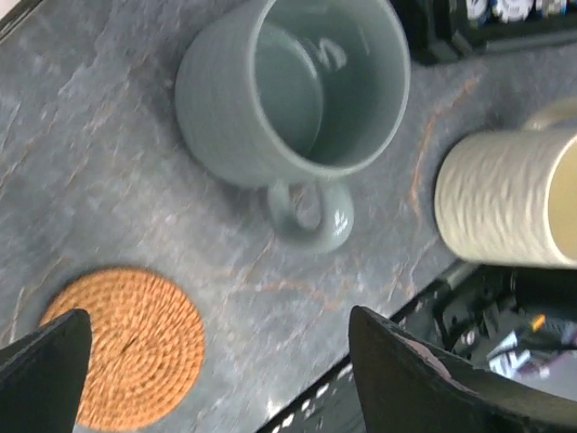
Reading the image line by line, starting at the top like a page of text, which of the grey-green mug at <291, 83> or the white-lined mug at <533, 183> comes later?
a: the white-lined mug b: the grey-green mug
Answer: a
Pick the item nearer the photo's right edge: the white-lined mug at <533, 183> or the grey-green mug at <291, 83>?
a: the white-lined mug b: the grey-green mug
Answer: a
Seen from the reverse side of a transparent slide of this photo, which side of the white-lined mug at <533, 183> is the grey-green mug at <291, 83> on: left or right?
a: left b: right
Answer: b
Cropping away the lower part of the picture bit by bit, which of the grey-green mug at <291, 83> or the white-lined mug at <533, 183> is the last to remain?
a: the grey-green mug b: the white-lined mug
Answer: a
